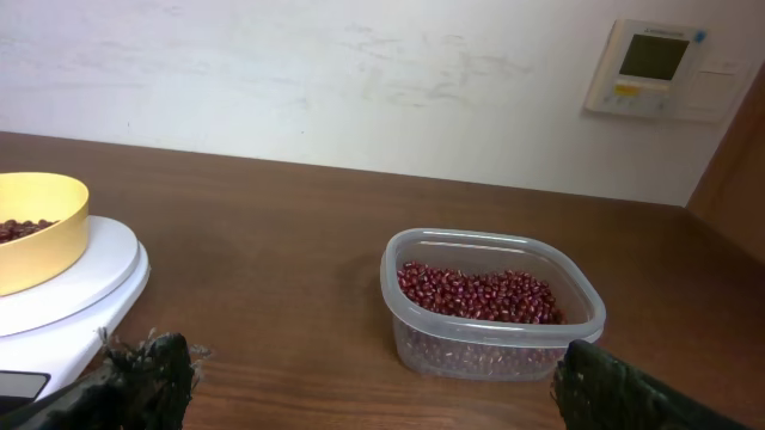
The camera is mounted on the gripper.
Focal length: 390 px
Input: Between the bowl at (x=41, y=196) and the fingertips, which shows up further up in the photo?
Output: In the photo, the bowl at (x=41, y=196) appears further up.
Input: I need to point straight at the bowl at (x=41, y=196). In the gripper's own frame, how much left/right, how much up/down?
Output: It's 283mm left and 48mm down.
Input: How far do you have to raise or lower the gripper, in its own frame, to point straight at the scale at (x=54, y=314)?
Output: It's 100mm down in the gripper's frame.
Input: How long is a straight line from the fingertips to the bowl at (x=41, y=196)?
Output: That's about 364mm.
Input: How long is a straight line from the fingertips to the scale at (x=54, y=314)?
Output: That's about 280mm.
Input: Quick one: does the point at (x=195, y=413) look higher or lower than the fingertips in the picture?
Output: The point at (x=195, y=413) is lower in the picture.
